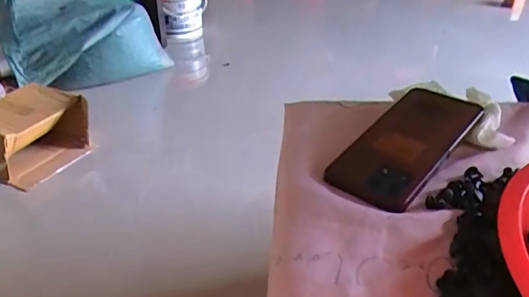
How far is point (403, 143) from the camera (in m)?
0.414
